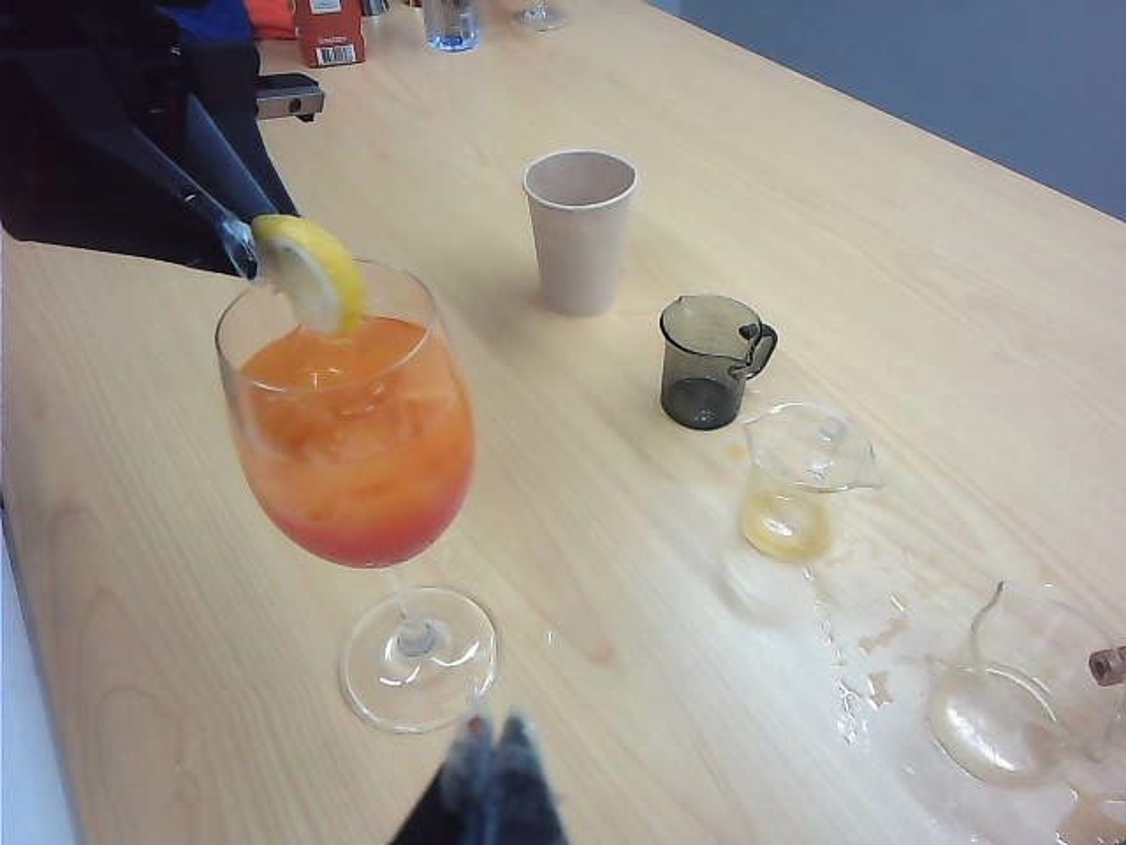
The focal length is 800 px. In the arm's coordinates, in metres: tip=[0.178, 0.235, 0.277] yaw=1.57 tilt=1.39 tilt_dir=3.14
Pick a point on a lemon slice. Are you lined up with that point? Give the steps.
Lemon slice: at (314, 271)
Spot straight below the gripper: below the image
Offset right in the image ≈ -0.074 m
Offset up in the image ≈ 0.166 m
Image right, in the arm's axes = (cos(yaw), sin(yaw)) = (cos(1.57), sin(1.57)) = (0.001, 1.000)
Image up, in the arm's axes = (-sin(yaw), cos(yaw)) = (-1.000, 0.001)
Move = offset right × image right + offset up × image up = -0.074 × (0.001, 1.000) + 0.166 × (-1.000, 0.001) = (-0.166, -0.074) m
Target = tip + move = (0.178, 0.235) + (-0.166, -0.074) = (0.012, 0.161) m
Distance to move = √((-0.166)² + (-0.074)²) = 0.182 m
Lined up (within 0.02 m)? 0.182 ≥ 0.02, so no
